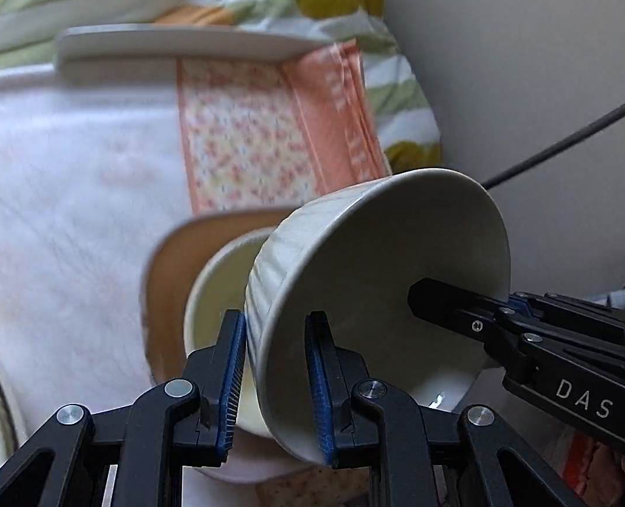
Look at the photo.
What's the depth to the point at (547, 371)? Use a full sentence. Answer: The point at (547, 371) has a depth from the camera of 7.9 cm.
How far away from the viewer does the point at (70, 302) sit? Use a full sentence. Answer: As far as I can tell, the point at (70, 302) is 18.5 cm from the camera.
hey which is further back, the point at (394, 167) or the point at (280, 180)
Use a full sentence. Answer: Comparing the point at (280, 180) and the point at (394, 167), the more distant object is the point at (394, 167).
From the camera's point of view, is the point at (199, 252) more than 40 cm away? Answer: No
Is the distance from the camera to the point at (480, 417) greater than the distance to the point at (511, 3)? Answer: No
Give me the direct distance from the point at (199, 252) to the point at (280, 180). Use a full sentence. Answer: The direct distance between the point at (199, 252) and the point at (280, 180) works out to 12.5 cm.
